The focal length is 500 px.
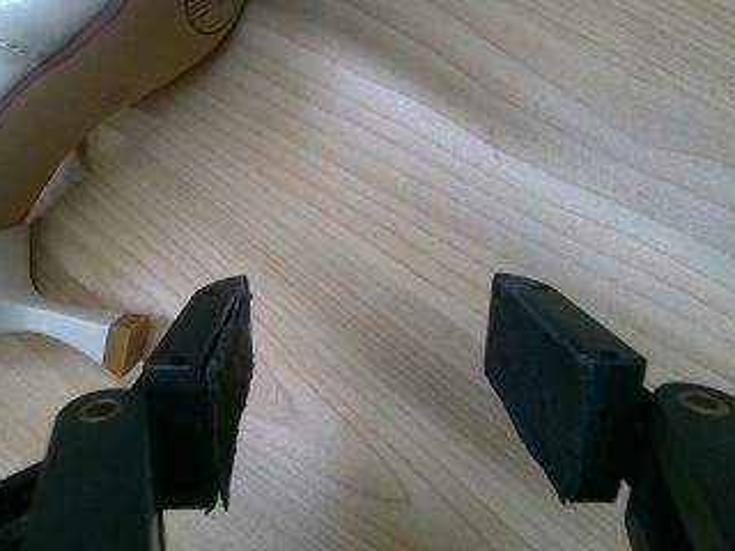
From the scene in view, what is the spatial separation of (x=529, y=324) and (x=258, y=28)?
0.134m

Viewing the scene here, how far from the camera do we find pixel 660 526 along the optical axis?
6.5cm

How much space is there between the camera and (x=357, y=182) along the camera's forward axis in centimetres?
15.4

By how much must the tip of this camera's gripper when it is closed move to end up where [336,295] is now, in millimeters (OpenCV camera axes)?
(-10, -1, 38)

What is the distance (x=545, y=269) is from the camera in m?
0.147

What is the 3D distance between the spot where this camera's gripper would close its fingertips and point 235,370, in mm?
39

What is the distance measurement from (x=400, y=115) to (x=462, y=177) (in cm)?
2.7

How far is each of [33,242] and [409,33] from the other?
14.2cm

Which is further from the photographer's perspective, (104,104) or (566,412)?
(104,104)

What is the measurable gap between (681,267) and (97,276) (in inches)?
6.89

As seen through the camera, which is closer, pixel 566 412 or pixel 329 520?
pixel 566 412

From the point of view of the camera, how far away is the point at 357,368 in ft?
0.484

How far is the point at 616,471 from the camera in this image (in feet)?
0.244

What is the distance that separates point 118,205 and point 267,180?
0.051 metres

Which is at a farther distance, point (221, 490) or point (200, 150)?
point (200, 150)

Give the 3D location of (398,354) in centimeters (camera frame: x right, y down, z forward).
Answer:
(0.9, 2.3, 14.7)

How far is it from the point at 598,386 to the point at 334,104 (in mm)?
119

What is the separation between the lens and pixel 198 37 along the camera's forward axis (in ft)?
0.438

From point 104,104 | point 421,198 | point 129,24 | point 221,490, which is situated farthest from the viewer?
point 421,198

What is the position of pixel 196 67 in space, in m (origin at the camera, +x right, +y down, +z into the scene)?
(-0.057, -0.069, 0.162)

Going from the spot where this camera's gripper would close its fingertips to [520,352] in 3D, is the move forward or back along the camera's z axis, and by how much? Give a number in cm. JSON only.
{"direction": "back", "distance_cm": 2.4}

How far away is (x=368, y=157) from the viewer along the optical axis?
6.07 inches

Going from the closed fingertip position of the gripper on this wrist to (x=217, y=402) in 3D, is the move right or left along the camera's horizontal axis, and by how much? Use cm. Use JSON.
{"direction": "left", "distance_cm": 2.2}

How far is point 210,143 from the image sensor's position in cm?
15.9

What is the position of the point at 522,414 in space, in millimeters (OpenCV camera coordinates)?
(27, 24, 90)

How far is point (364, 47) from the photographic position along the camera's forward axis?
0.158 meters

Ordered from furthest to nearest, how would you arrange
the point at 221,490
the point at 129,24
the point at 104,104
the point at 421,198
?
the point at 421,198
the point at 104,104
the point at 129,24
the point at 221,490
